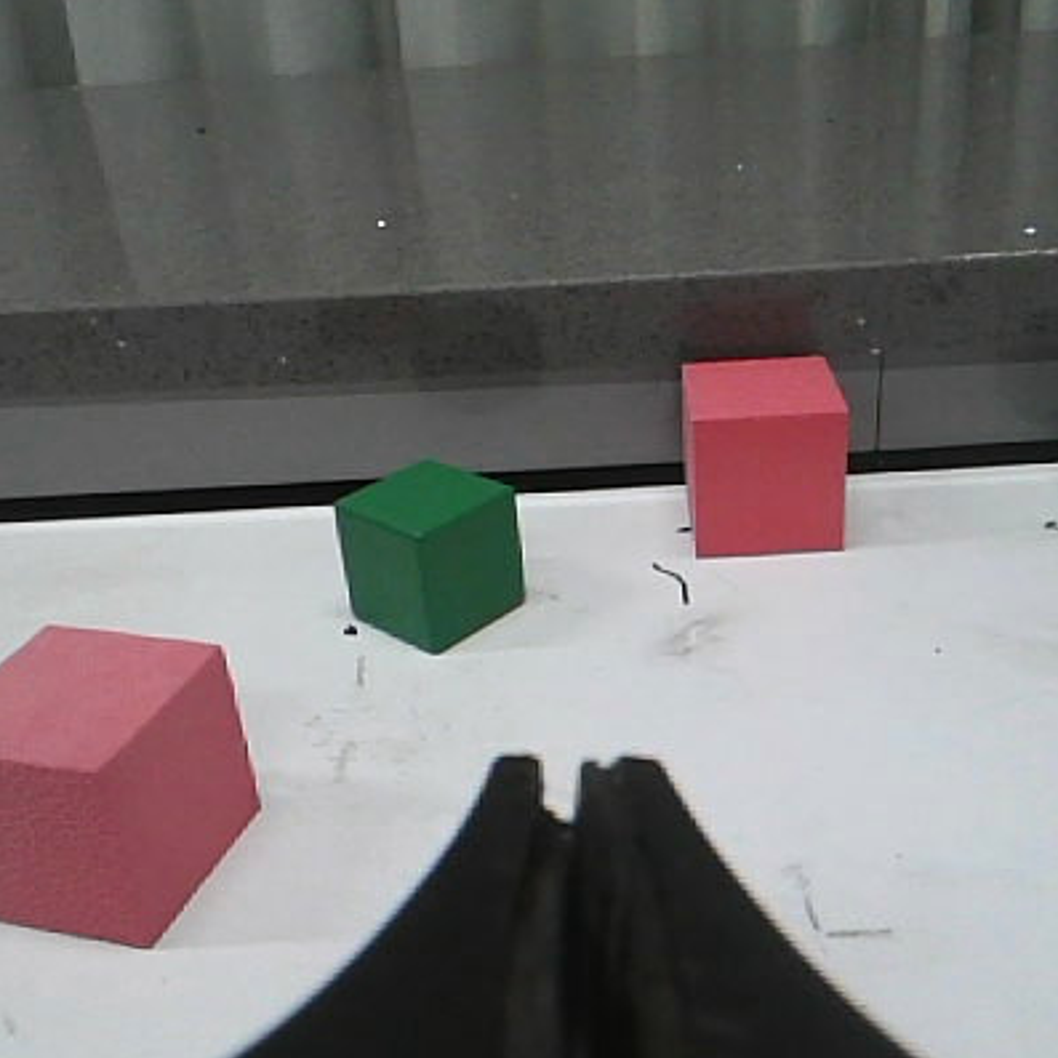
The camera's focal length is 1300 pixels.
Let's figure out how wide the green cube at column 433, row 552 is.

About 6.3 cm across.

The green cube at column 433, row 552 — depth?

Roughly 45.0 cm from the viewpoint.

